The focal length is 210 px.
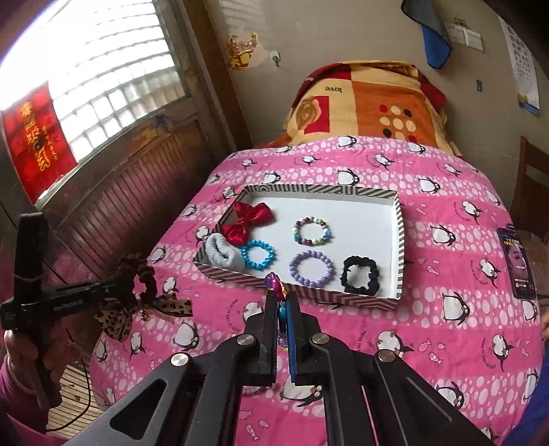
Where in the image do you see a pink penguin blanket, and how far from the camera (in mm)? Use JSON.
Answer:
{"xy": [446, 309], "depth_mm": 213}

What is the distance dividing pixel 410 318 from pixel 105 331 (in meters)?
0.369

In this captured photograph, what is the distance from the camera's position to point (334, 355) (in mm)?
67

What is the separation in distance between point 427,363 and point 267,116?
0.963 m

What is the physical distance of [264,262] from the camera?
0.341 m

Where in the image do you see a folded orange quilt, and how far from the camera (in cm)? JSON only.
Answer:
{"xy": [371, 106], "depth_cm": 49.3}

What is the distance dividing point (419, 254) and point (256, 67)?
85.9 cm

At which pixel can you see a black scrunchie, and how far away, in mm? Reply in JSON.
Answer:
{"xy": [360, 274], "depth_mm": 289}

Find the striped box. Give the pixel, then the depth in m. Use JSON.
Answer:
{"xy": [398, 240], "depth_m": 0.292}

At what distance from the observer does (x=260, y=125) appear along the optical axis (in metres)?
0.846

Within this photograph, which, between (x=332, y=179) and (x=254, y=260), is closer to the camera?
(x=254, y=260)

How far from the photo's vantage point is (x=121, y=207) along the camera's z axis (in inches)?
18.32

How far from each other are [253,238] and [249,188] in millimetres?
139

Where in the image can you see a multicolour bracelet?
[312, 232]

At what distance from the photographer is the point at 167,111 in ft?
1.704

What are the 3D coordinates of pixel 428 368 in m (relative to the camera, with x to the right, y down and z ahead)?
(0.184, 0.152, 0.173)

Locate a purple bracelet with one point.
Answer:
(311, 268)

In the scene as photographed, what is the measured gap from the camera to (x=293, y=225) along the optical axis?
1.276 feet

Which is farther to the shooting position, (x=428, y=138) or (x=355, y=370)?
(x=428, y=138)

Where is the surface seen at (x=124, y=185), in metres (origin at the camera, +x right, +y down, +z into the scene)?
(-0.420, -0.159, 0.460)

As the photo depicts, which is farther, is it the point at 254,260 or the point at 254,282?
the point at 254,260

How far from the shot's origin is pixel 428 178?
1.215 ft

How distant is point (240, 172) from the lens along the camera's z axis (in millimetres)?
567
